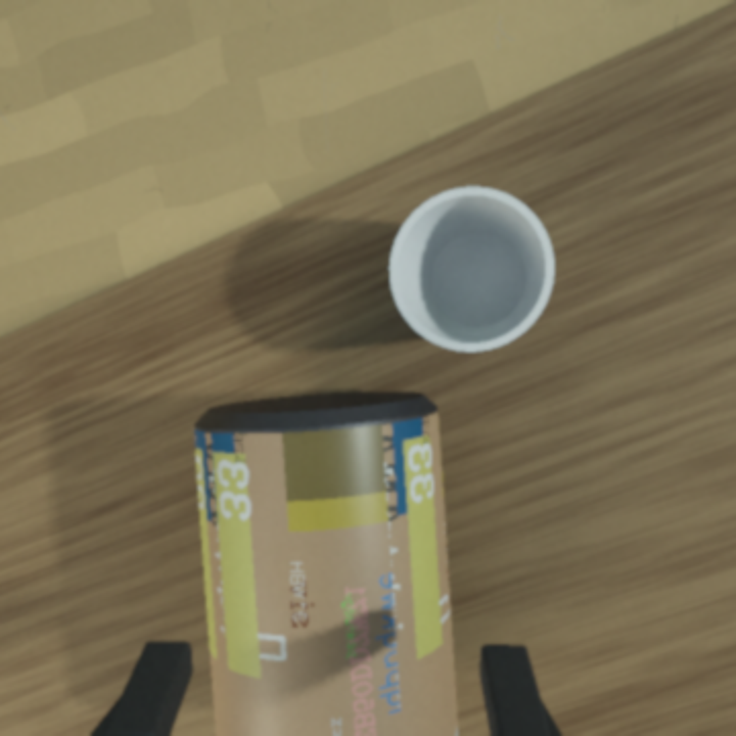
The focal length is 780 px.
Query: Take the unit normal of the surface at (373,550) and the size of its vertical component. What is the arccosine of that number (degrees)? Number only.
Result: 35
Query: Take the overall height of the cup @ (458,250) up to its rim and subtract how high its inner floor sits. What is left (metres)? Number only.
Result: 0.043
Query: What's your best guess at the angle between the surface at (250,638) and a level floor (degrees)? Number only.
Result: 22
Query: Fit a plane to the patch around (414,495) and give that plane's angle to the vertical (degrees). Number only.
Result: 32
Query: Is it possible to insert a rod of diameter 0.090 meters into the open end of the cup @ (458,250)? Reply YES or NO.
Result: NO
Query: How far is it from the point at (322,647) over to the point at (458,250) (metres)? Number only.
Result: 0.131
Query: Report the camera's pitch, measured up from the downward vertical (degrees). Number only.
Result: 11
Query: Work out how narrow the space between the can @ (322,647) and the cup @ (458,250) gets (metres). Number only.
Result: 0.017
